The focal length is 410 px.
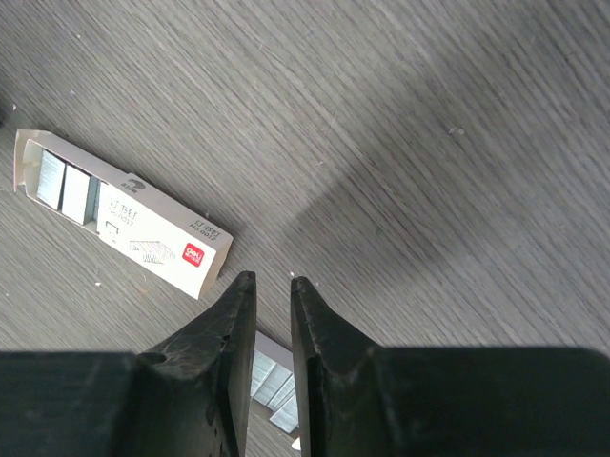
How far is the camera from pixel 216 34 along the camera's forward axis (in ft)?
0.474

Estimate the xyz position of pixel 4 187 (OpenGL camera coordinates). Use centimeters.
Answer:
(-15.7, 2.2, -20.4)

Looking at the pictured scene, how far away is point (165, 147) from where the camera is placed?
0.554 ft

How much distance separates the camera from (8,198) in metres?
0.207

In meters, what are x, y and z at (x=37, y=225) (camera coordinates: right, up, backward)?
(-0.142, 0.002, -0.209)

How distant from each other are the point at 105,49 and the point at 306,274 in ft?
0.398

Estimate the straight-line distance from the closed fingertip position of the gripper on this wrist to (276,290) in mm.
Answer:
37

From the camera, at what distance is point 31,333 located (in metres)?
0.251

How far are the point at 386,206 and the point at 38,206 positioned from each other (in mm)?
174

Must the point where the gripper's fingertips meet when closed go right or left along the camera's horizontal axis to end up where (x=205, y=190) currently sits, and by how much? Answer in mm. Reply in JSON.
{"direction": "left", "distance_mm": 30}

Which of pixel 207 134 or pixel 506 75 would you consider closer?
pixel 506 75

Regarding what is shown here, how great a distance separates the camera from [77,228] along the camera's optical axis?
0.661 feet

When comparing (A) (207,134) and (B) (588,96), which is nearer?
(B) (588,96)

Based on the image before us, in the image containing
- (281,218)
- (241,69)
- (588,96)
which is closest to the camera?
(588,96)

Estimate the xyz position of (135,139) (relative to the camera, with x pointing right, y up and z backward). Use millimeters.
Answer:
(-72, 38, -171)

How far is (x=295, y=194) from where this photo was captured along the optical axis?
16.2 centimetres

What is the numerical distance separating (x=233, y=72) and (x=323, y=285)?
0.092 m

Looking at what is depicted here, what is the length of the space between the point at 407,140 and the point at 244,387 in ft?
0.312

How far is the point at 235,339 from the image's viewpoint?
88 millimetres

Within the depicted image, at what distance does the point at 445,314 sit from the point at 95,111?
0.168 metres

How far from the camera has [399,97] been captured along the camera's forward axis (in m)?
0.138

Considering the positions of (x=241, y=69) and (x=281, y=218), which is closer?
(x=241, y=69)

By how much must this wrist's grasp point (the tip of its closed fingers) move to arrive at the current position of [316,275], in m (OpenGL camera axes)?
(0.017, 0.000, -0.027)

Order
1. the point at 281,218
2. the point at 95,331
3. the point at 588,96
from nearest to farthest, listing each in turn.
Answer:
the point at 588,96, the point at 281,218, the point at 95,331

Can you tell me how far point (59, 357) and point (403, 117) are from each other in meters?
0.129

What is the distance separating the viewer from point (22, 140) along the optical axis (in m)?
0.175

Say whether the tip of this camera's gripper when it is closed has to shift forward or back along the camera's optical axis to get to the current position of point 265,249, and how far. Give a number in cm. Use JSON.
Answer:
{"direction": "forward", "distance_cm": 2.8}
